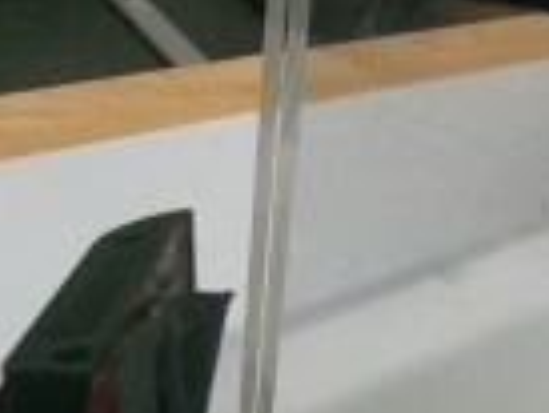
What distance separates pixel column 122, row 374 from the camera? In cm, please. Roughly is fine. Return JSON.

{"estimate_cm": 8}

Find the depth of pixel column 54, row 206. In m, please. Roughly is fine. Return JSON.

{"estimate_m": 0.35}

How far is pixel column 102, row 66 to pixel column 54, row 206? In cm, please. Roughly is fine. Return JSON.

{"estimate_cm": 145}

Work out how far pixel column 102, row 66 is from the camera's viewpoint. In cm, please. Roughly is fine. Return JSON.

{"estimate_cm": 175}

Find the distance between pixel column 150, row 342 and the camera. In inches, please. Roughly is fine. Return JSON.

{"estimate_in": 3}

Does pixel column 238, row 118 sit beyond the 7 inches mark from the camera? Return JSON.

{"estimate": true}

